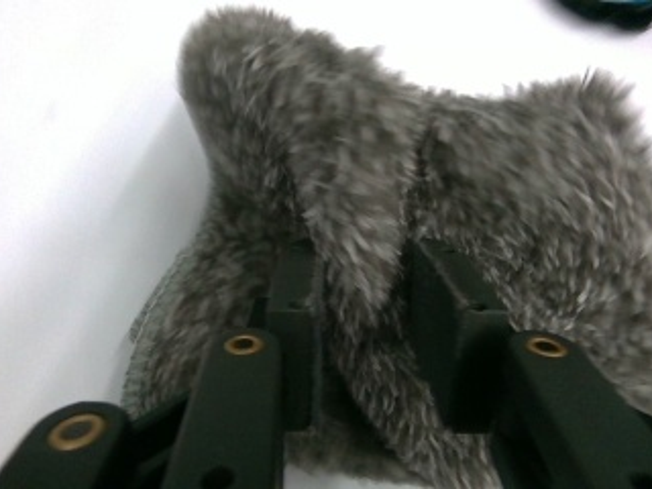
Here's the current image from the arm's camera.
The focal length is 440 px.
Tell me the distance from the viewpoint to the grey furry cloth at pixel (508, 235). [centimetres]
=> ~10.6cm
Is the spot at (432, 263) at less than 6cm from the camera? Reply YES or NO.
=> NO
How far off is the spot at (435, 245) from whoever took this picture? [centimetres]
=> ~9.8cm
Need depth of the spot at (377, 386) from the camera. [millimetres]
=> ~96mm
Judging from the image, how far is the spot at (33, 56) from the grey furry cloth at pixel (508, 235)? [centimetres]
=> ~16.2cm
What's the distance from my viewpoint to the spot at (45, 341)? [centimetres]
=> ~13.1cm
